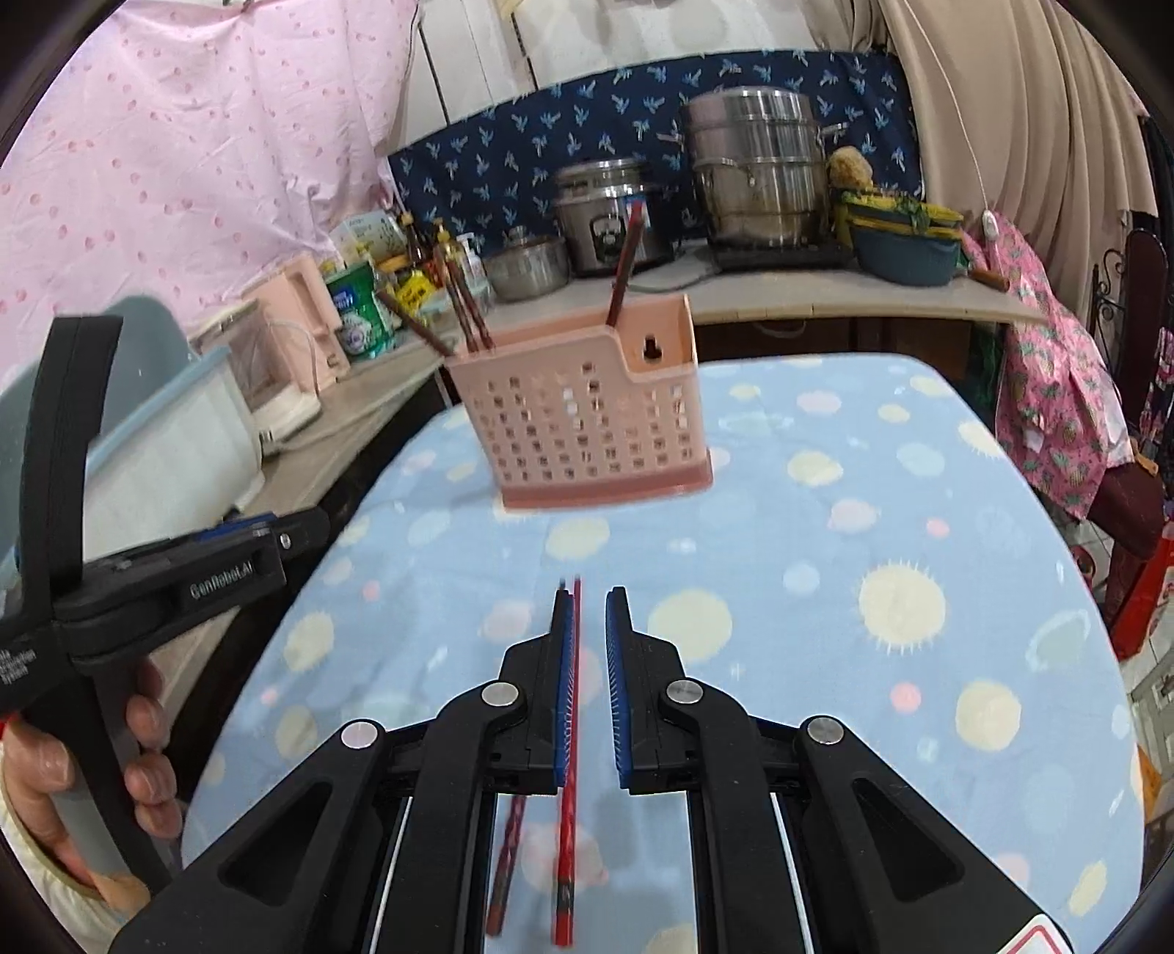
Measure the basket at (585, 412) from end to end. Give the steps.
Actual span ≈ 18.0 cm
Edges: (472, 425), (699, 389)
Span in pixels = √((699 − 472)² + (425 − 389)²) = 230 px
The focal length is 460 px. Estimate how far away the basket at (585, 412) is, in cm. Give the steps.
Distance = focal length × actual span ÷ span in pixels = 460 × 18.0 ÷ 230 = 36.0 cm
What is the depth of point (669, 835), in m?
0.17
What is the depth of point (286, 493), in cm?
42.1
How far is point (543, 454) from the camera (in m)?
0.36
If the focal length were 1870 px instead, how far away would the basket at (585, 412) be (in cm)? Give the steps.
Distance = focal length × actual span ÷ span in pixels = 1870 × 18.0 ÷ 230 = 146.3 cm
